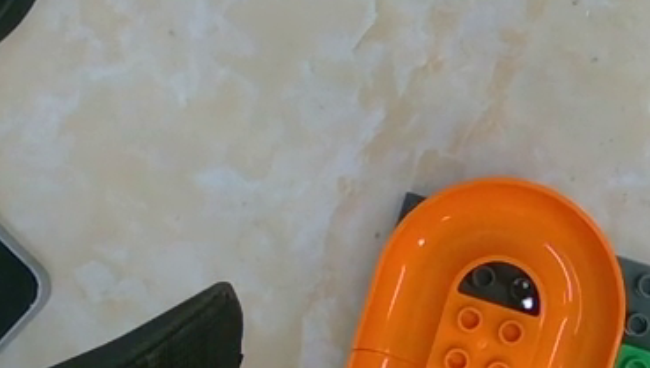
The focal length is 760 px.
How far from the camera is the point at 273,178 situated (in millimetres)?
329

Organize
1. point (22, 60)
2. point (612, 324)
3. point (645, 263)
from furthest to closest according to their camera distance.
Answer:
point (22, 60) > point (645, 263) > point (612, 324)

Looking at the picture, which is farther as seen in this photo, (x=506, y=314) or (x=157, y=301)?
(x=157, y=301)

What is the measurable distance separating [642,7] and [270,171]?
17.2 cm

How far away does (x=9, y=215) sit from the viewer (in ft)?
1.151

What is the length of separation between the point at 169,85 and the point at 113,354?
245 mm

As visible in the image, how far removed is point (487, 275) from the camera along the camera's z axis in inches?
11.20

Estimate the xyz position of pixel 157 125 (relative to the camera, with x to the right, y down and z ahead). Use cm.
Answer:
(-6.8, -2.4, 34.2)

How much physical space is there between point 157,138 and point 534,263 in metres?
0.168

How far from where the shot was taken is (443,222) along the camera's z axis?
284 mm

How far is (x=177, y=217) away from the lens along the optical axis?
0.336 metres

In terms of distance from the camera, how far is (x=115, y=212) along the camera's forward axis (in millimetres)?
342

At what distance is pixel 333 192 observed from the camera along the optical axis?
1.062ft

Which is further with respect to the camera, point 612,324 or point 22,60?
point 22,60

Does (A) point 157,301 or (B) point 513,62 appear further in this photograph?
(A) point 157,301

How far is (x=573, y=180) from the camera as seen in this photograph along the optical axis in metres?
0.304

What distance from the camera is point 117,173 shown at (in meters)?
0.343

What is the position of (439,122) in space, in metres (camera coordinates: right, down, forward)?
(0.049, -0.026, 0.318)

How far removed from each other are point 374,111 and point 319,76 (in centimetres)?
2.8

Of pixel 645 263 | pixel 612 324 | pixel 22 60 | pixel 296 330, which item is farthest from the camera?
pixel 22 60

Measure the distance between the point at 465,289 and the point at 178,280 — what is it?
0.404 feet

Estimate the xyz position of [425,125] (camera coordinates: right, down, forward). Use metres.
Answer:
(0.043, -0.024, 0.319)

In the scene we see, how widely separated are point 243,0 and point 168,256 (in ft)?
0.371
